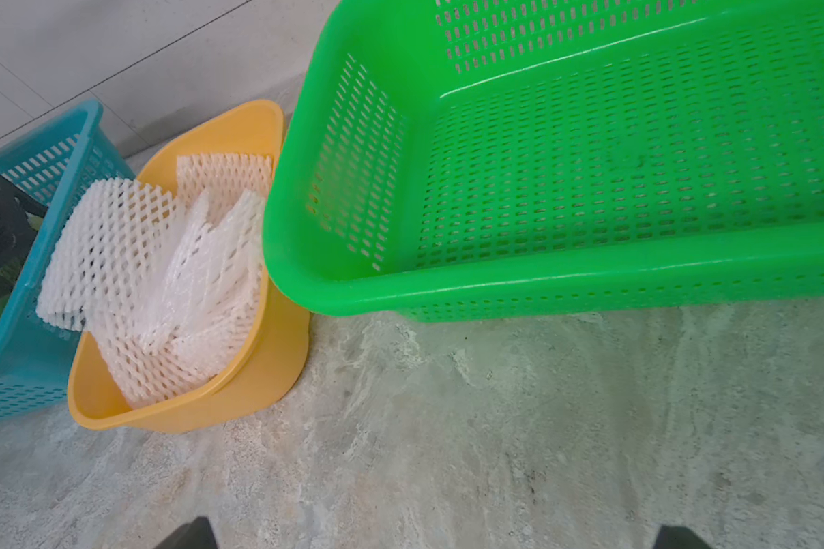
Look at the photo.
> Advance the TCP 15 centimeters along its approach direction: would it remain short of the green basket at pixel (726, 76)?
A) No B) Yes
B)
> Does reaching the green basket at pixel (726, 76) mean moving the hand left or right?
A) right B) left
A)
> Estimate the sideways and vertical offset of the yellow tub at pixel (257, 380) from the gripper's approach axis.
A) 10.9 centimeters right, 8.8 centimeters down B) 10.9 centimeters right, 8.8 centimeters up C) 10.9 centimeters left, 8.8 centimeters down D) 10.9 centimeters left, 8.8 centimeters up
C)
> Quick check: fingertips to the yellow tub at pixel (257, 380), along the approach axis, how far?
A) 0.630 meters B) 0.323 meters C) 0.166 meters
C)
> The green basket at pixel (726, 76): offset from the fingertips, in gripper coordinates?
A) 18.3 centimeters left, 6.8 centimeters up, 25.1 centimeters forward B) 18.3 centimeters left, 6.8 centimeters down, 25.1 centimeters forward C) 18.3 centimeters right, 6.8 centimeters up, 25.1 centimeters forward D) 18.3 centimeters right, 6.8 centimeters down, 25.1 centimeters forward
C)
